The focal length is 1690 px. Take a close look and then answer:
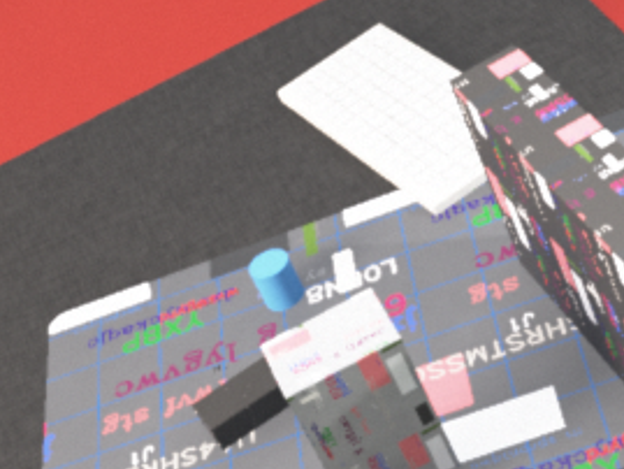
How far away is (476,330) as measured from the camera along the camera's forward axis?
4.458ft

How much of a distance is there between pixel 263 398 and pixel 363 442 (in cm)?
19.6

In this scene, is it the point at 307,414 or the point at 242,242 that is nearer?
the point at 307,414

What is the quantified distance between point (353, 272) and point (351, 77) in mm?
279

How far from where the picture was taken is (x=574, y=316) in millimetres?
1302

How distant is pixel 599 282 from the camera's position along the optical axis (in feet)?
3.785

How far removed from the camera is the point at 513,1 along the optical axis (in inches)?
67.36

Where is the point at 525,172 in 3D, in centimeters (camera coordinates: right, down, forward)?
(15.1, -4.4, 119.8)

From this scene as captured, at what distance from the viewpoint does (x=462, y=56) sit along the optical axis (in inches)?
65.71

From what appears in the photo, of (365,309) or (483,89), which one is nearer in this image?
(365,309)

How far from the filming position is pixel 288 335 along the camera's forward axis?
1.184m

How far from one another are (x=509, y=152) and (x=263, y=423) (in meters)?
0.319

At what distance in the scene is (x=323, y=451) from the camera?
1171mm

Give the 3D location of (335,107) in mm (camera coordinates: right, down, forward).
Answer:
(23, -122, 1651)

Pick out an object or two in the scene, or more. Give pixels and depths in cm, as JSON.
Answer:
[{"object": "box", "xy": [615, 254], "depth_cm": 107.0}, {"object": "keyboard", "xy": [393, 114], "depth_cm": 160.5}]

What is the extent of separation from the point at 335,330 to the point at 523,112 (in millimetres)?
212

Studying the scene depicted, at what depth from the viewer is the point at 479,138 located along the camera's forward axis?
4.238ft
